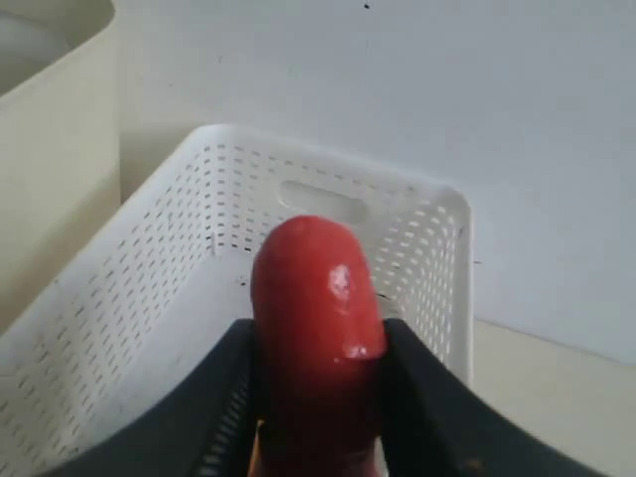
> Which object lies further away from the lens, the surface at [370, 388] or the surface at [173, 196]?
The surface at [173, 196], I'd say.
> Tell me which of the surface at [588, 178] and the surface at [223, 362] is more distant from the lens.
Farther: the surface at [588, 178]
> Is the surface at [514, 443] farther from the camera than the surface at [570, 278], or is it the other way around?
The surface at [570, 278], it's more distant.
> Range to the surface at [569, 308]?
Estimated at 28.5 cm.
